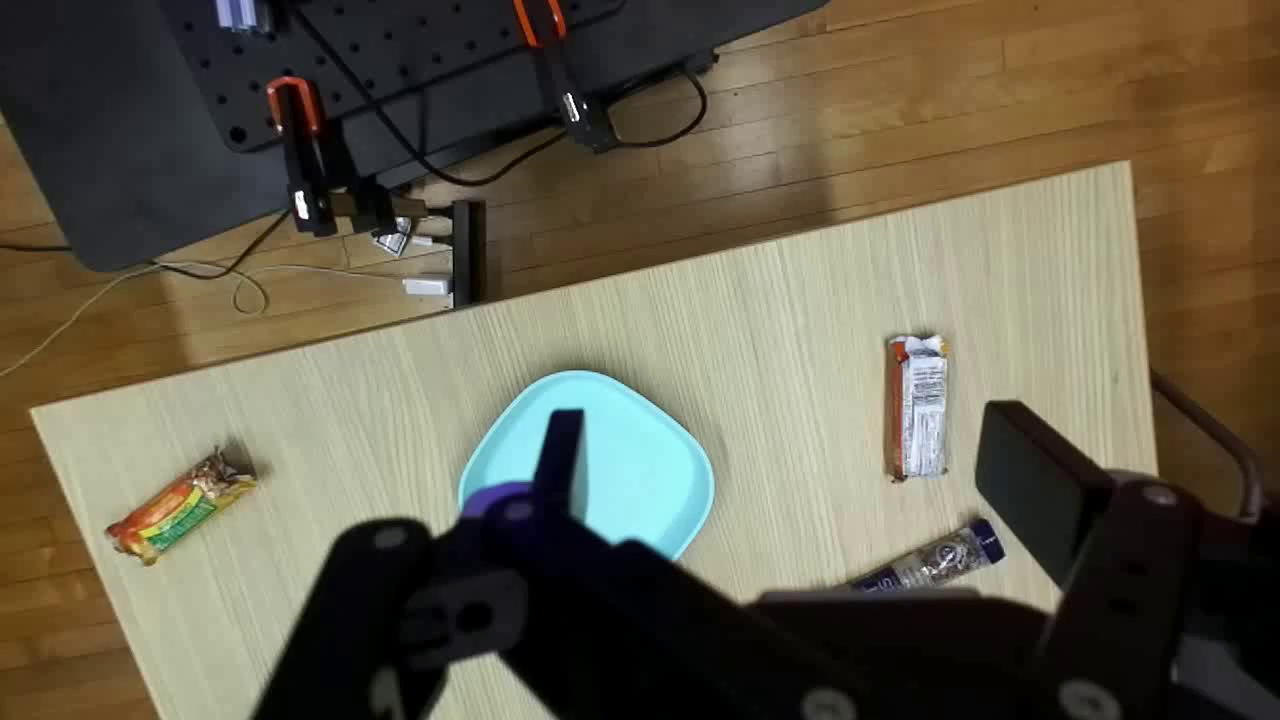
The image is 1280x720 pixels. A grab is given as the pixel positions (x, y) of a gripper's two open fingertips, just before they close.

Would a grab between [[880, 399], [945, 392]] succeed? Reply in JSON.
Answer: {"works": true}

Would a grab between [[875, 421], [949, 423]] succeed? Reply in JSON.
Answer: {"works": true}

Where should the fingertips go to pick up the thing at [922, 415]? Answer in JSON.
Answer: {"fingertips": [[871, 416], [951, 408]]}

